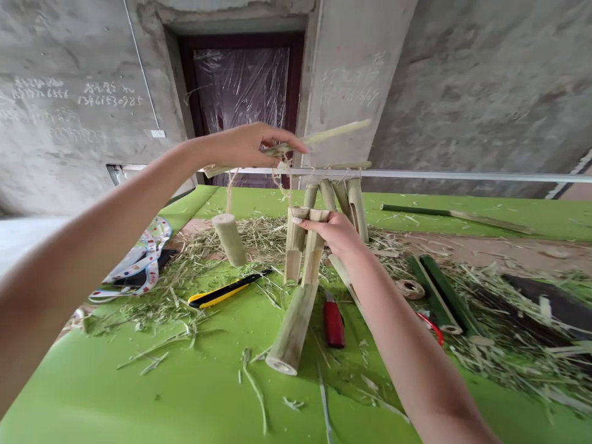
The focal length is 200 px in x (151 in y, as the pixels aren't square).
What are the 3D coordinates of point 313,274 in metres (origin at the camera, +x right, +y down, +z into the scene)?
(0.031, 0.134, 0.389)

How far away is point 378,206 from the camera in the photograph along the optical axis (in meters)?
1.07

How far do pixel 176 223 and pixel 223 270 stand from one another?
0.40 m

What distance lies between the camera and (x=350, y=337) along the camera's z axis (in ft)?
1.12

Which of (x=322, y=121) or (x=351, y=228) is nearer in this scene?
(x=351, y=228)

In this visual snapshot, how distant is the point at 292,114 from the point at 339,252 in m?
1.88

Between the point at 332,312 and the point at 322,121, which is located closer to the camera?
the point at 332,312

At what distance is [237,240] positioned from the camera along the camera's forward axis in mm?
345

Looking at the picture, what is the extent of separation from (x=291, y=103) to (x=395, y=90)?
2.707 feet

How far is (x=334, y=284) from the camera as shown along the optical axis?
1.508 ft

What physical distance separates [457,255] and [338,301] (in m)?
0.47

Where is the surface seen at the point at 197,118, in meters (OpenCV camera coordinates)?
(-0.920, -1.284, 1.702)

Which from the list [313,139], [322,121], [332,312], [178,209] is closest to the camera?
[313,139]

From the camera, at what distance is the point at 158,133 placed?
159.8cm

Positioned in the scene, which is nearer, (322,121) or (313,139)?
(313,139)

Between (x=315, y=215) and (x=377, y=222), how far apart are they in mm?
608

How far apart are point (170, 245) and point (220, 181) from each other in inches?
68.73

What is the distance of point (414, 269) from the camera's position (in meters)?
0.54

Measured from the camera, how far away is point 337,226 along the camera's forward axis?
304 millimetres

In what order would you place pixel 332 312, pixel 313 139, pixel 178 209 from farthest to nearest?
pixel 178 209 → pixel 332 312 → pixel 313 139

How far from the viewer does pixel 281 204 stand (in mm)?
1049

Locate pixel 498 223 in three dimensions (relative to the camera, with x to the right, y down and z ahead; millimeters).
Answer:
(852, 6, 982)

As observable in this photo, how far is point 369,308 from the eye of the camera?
0.28m
